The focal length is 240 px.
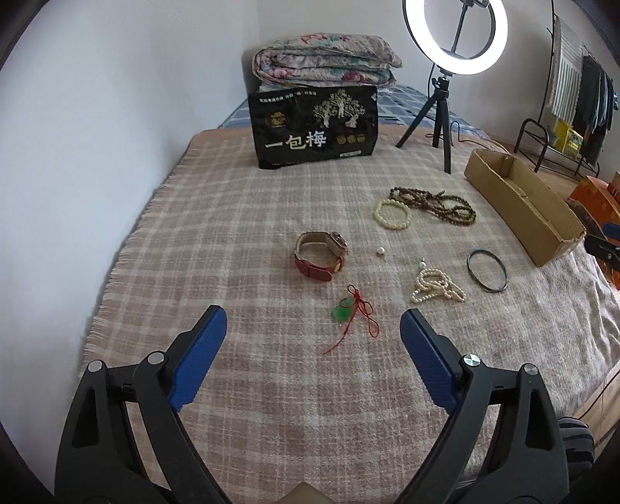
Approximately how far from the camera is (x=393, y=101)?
0.906 m

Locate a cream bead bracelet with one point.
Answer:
(392, 213)

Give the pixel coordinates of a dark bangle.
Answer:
(487, 268)

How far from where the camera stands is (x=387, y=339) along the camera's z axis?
211mm

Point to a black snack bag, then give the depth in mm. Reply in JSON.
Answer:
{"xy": [314, 126], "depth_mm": 395}

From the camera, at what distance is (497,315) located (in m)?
0.210

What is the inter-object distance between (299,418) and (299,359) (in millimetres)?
57

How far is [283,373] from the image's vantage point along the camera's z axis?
0.632 feet

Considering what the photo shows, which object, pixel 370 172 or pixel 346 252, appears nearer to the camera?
pixel 346 252

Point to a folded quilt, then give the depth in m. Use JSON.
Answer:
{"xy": [325, 57], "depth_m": 0.899}

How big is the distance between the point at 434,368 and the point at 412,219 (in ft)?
0.933

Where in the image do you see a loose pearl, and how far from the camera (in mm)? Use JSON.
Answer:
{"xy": [380, 252], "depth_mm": 280}

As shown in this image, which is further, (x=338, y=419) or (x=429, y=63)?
(x=429, y=63)

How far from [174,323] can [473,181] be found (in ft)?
1.774

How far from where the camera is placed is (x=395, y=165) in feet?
1.410

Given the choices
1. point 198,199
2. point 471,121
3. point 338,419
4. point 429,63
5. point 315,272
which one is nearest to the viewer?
point 338,419

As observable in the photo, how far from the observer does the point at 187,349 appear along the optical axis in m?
0.073

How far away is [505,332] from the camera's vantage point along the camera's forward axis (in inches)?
7.60

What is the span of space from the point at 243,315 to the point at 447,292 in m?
0.225

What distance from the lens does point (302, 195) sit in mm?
362

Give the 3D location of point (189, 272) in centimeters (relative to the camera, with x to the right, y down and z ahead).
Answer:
(-14.9, 3.4, 26.7)

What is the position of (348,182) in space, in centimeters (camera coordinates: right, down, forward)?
(6.3, -10.5, 38.7)

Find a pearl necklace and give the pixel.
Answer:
(436, 286)
